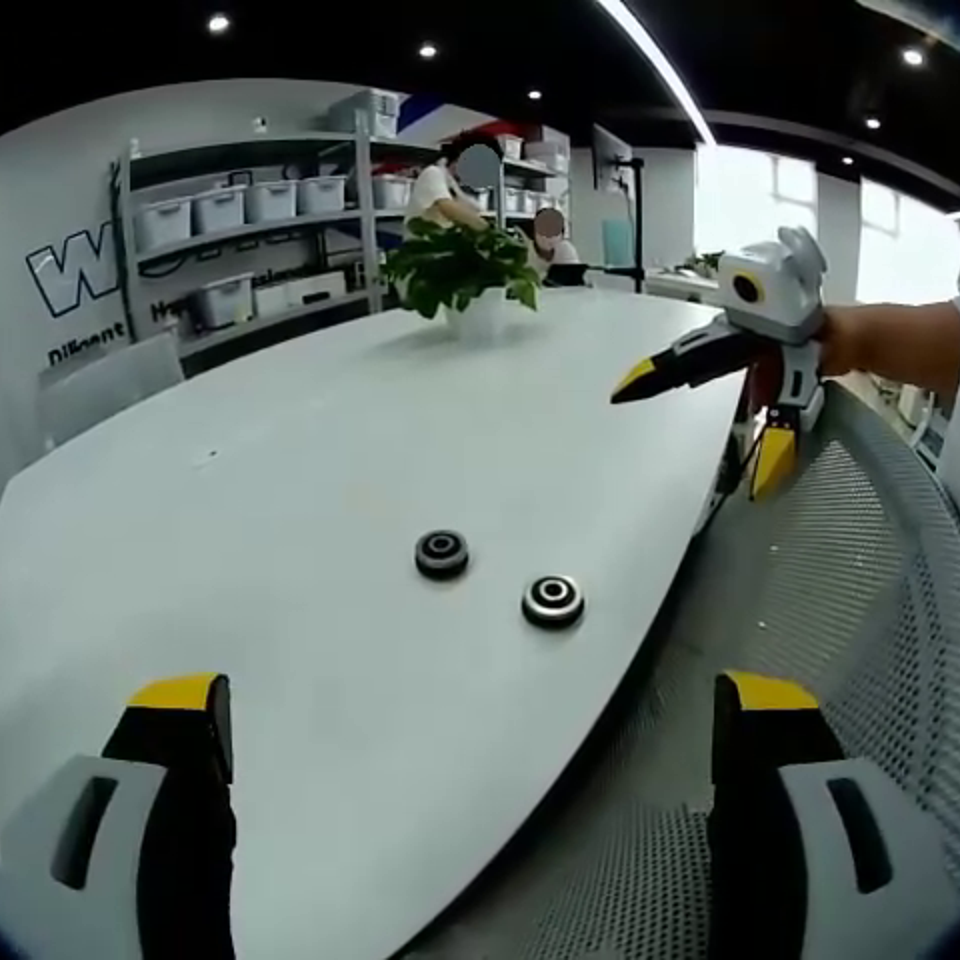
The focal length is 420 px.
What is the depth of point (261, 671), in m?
0.251
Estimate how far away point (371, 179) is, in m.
2.030
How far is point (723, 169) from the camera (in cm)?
348.0
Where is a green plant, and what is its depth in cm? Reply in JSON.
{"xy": [447, 265], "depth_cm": 82.4}
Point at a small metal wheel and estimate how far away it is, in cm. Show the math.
Position in the image: (553, 605)
Edges: (523, 603), (585, 603)
Size in pixels = 585 - 523 = 62 px
Actual size ≈ 4.3 cm
Depth = focal length · actual size / size in pixels = 420 · 4.3 / 62 = 29.1 cm
